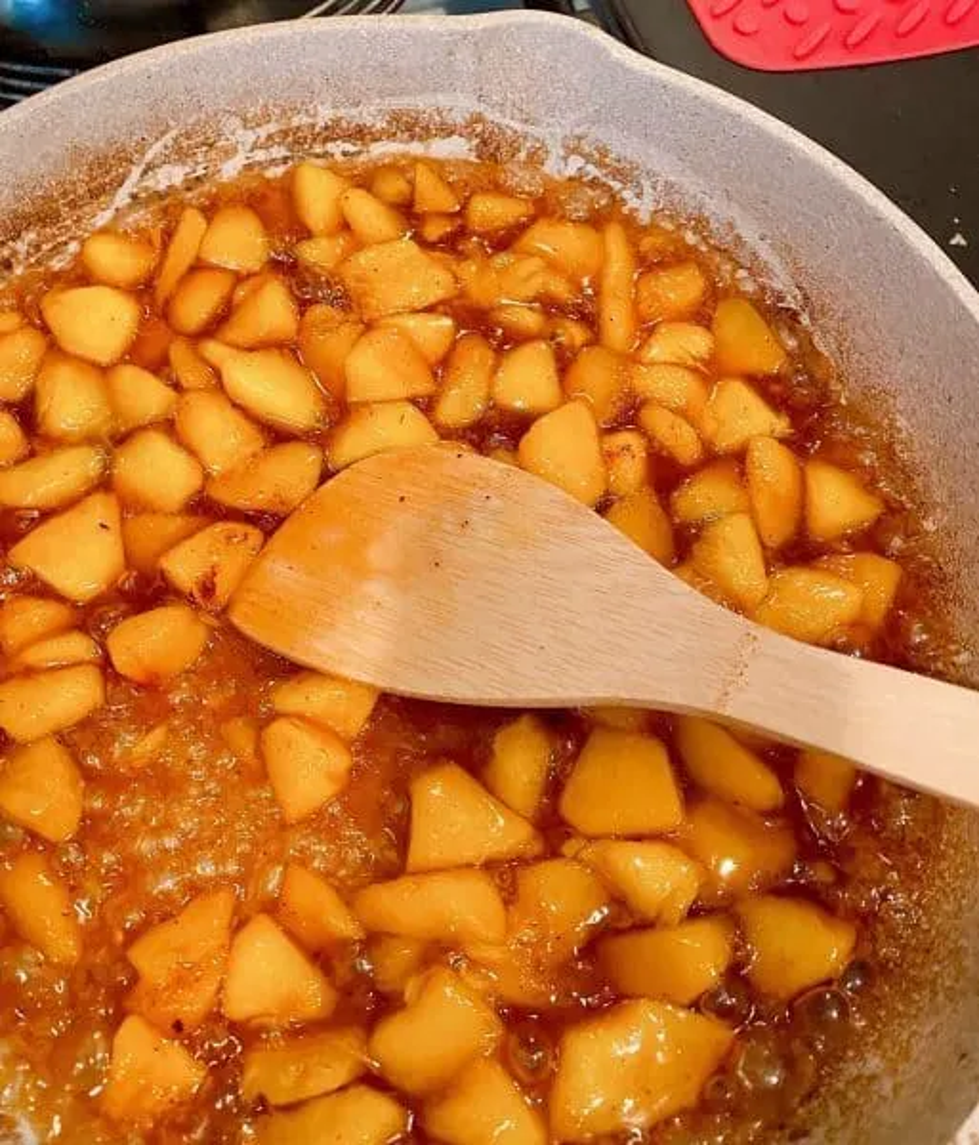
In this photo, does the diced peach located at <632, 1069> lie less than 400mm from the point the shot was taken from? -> Yes.
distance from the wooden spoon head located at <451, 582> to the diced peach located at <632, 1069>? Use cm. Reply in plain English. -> As the crow flies, the wooden spoon head located at <451, 582> to the diced peach located at <632, 1069> is 8.7cm.
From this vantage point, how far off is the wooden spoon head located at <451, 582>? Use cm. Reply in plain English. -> In camera coordinates, the wooden spoon head located at <451, 582> has a depth of 31.7cm.
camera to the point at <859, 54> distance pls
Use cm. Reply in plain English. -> The point at <859, 54> has a depth from the camera of 35.6cm.
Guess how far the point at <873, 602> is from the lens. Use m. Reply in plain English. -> The depth of the point at <873, 602> is 0.337m.
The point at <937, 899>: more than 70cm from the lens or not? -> No.
